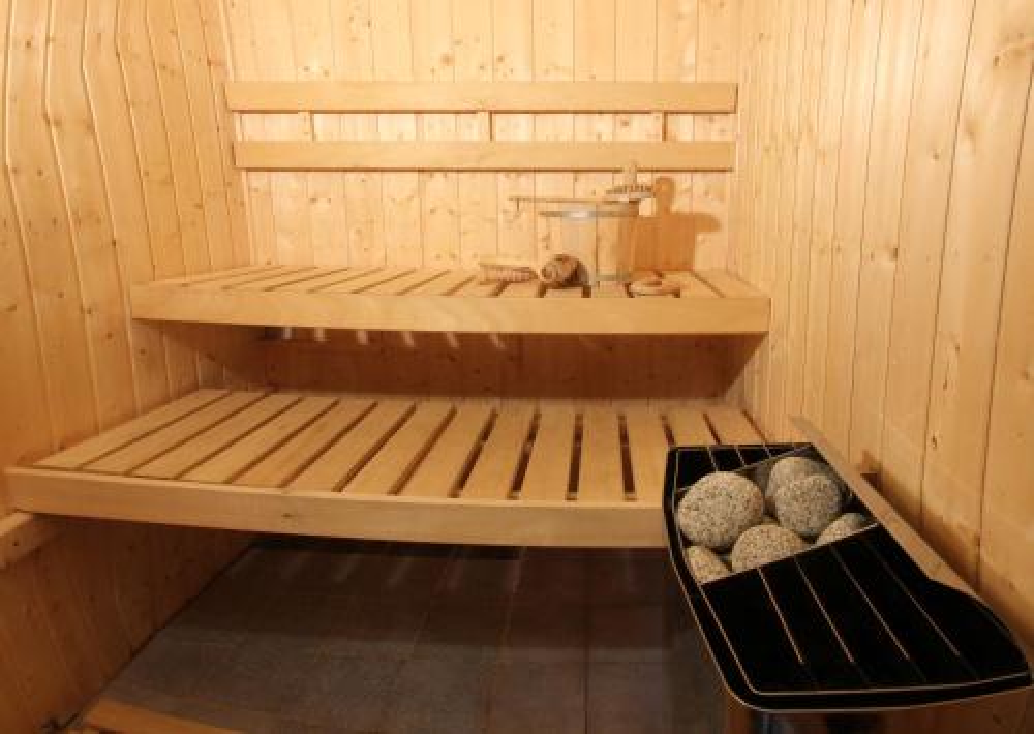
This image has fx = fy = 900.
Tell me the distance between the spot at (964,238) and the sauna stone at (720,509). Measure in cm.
roughly 38.9cm
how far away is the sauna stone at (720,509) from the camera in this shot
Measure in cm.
roughly 103.0cm
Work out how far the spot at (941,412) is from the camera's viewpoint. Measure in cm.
roughly 98.7cm
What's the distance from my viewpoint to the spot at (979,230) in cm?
roughly 91.5cm
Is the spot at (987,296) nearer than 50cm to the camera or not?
no
